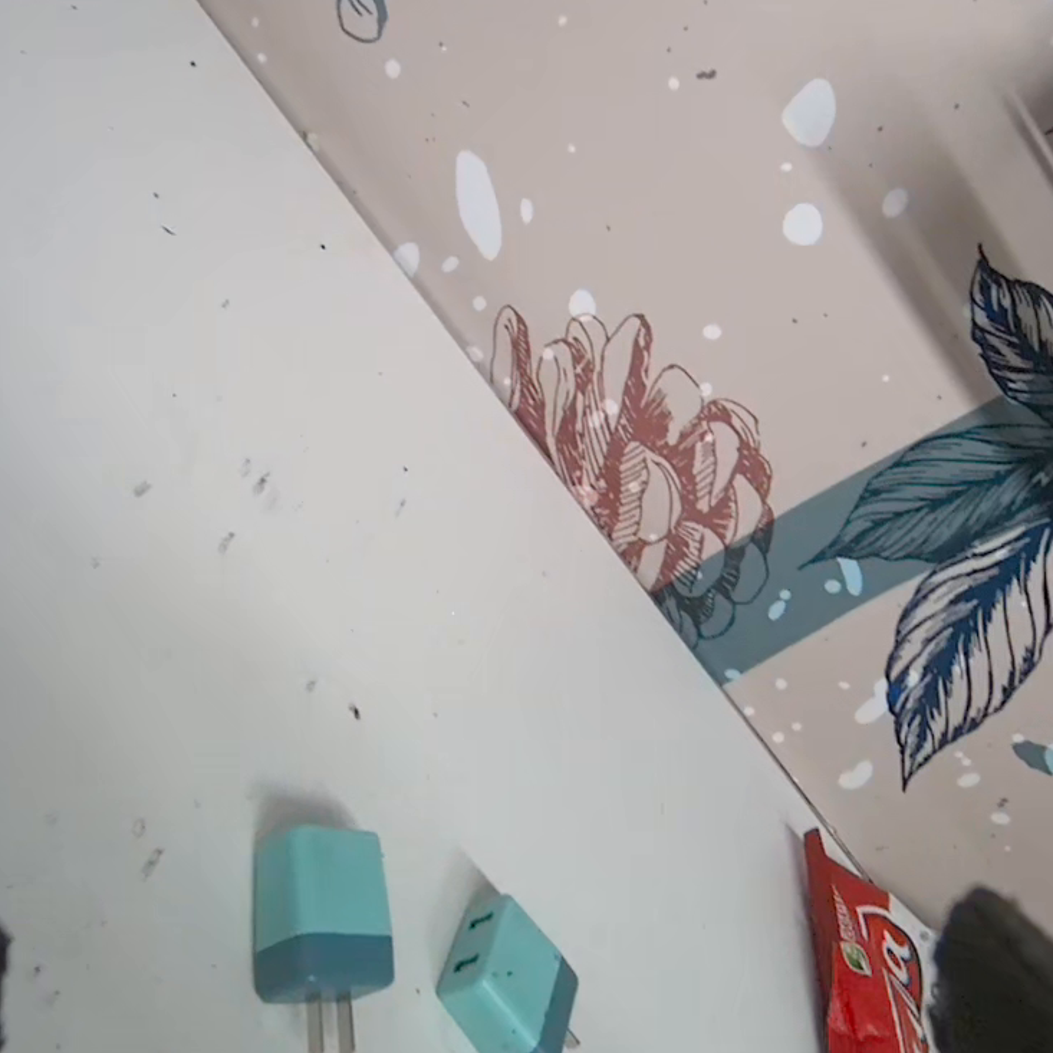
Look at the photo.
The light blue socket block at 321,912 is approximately 1.7in in width.
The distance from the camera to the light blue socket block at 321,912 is 12.2in.
